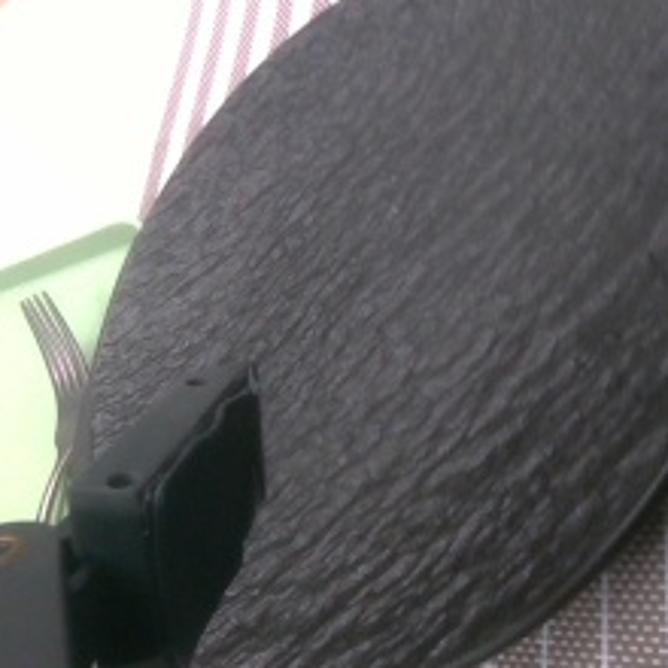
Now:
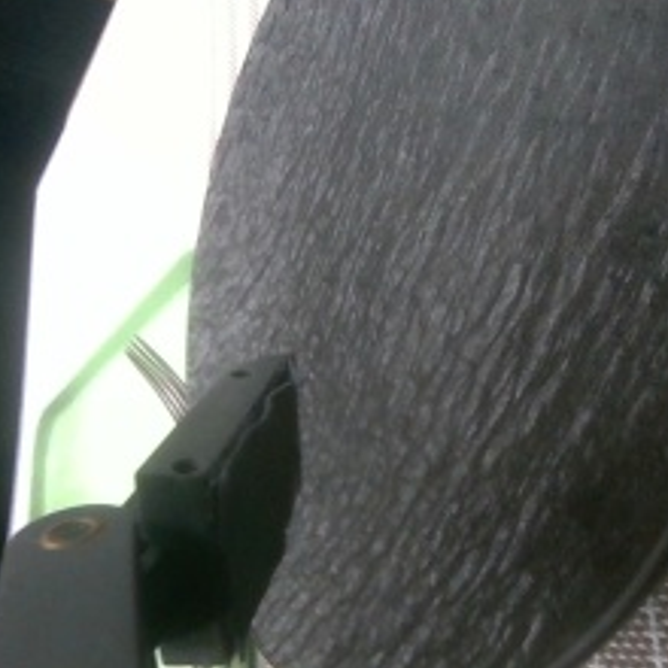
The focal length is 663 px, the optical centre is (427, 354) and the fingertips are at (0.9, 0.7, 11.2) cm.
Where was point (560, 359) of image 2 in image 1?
[517, 412]
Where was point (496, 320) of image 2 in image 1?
[461, 369]
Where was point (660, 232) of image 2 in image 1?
[624, 337]
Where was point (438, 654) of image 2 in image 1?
[361, 636]
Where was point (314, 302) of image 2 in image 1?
[267, 309]
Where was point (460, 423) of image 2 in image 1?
[408, 446]
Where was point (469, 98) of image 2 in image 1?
[471, 186]
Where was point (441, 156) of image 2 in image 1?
[434, 223]
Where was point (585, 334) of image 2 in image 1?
[544, 398]
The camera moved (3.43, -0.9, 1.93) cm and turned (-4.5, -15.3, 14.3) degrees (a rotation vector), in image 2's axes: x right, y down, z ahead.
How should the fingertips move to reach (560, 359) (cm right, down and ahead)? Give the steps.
Match in image 1: (517, 412)
Lens distortion: small
With the camera's turn undone = (517, 412) rotated by (4.5, 15.3, -14.3) degrees = (713, 313)
Disparity in x = 713 - 560 = 153 px
Pixels from centre = 713 - 427 = 286 px
Depth = (focal length × move right - pixels from centre × move ahead) / disparity = (663 × 3.43 - 286 × 1.93) / 153 = (2274.09 - 551.98) / 153 = 1722.11 / 153 = 11.3 cm
Right of the camera = (x - centre x) × depth / focal length = (560 - 427) × 11.3 / 663 = 2.3 cm
Down from the camera = (y - centre y) × depth / focal length = (359 - 354) × 11.3 / 663 = 0.1 cm
From the fingertips = (right, down, depth) - fingertips = (2.3, 0.1, 11.3) - (0.9, 0.7, 11.2) = (1.4, -0.6, 0.1) cm
Between the fingers? yes
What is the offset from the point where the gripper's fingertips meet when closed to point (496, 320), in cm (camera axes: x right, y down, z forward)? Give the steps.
Match in image 1: (461, 369)
Lens distortion: small
With the camera's turn undone = (461, 369) rotated by (4.5, 15.3, -14.3) degrees = (640, 284)
Disparity in x = 640 - 496 = 144 px
Pixels from centre = 640 - 427 = 213 px
Depth = (focal length × move right - pixels from centre × move ahead) / disparity = (663 × 3.43 - 213 × 1.93) / 144 = (2274.09 - 411.09) / 144 = 1863 / 144 = 12.9 cm
Right of the camera = (x - centre x) × depth / focal length = (496 - 427) × 12.9 / 663 = 1.3 cm
Down from the camera = (y - centre y) × depth / focal length = (320 - 354) × 12.9 / 663 = -0.7 cm
From the fingertips = (right, down, depth) - fingertips = (1.3, -0.7, 12.9) - (0.9, 0.7, 11.2) = (0.4, -1.4, 1.7) cm
Between the fingers? no
